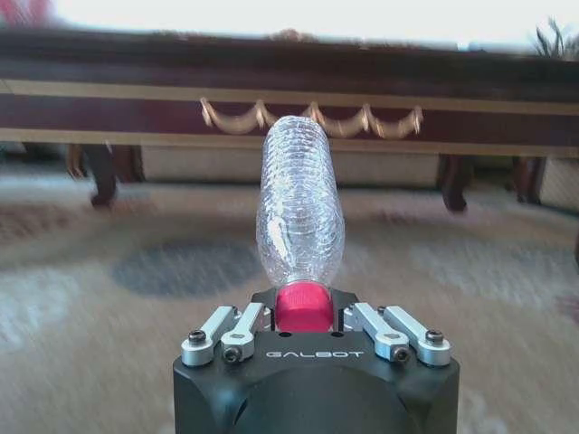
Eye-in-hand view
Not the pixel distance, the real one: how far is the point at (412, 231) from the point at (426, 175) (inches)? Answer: 33.8 in
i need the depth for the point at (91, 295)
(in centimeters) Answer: 71.5 cm
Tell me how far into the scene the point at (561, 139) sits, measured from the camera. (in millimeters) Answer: 765 mm
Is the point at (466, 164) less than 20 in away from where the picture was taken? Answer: no
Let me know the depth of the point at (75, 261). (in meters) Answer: 0.872 m
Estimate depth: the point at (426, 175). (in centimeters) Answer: 196.0 cm
